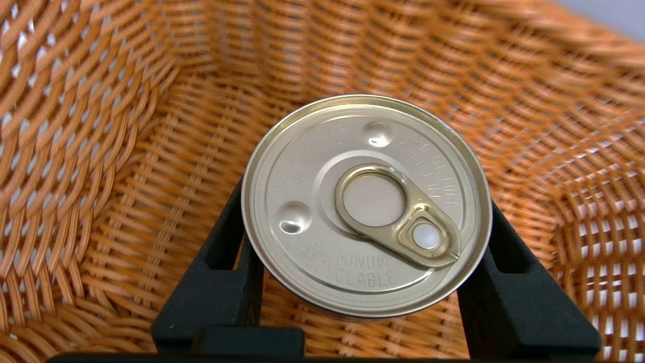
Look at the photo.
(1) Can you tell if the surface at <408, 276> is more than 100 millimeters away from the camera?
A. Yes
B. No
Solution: B
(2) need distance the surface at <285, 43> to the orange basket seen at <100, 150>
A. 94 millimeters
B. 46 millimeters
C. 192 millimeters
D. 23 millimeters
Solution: A
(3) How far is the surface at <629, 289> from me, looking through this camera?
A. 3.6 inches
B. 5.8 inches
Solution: B
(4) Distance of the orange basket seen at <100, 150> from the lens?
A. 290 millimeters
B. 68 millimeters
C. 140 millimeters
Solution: C
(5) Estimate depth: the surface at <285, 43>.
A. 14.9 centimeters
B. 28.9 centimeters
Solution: A
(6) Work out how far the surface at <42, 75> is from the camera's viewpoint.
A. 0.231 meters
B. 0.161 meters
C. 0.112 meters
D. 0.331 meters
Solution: C
